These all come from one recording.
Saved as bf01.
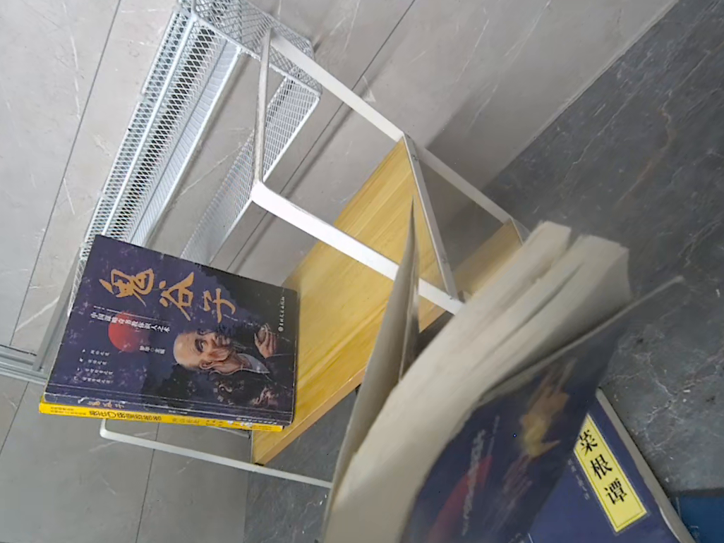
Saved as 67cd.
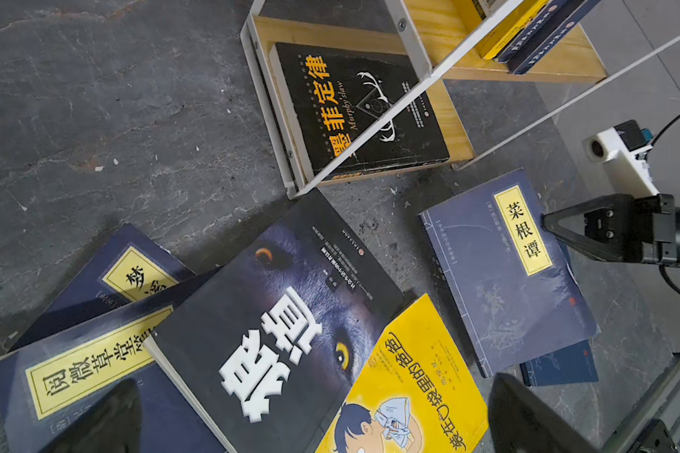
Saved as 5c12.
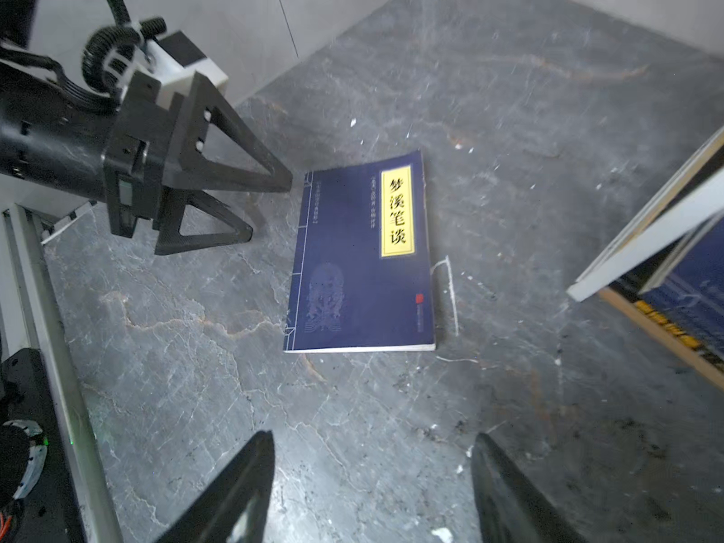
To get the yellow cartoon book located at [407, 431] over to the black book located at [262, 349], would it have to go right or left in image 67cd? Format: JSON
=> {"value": "left"}
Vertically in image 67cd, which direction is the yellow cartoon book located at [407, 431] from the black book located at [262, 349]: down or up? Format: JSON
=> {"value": "down"}
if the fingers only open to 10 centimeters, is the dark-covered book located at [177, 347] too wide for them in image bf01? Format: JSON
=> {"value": true}
